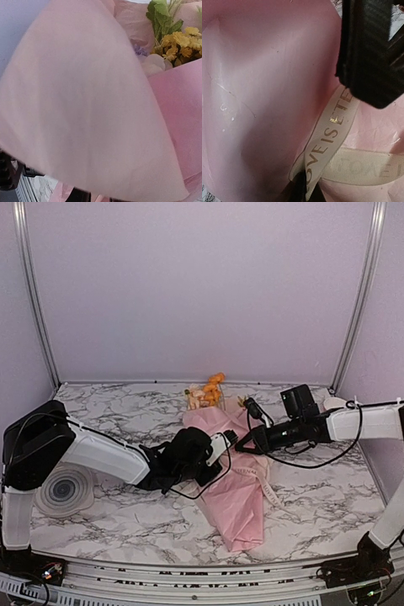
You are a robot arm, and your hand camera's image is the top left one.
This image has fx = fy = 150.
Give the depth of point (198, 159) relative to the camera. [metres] 0.091 m
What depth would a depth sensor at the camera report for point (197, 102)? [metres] 0.097 m
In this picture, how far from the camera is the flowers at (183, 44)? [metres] 0.149 m
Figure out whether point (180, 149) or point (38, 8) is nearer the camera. Point (180, 149)
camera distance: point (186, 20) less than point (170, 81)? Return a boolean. False
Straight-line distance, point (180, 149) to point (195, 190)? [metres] 0.068 m
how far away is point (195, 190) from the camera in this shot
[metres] 0.110 m
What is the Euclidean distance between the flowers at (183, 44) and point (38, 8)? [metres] 0.670 m
